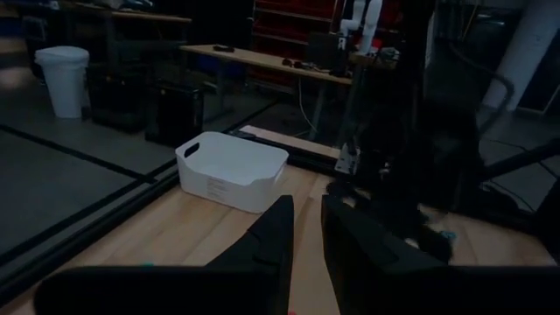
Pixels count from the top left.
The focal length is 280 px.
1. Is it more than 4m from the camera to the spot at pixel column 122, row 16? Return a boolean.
False
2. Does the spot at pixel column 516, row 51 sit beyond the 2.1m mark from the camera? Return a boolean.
True
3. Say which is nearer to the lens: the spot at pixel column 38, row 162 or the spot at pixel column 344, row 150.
The spot at pixel column 344, row 150.
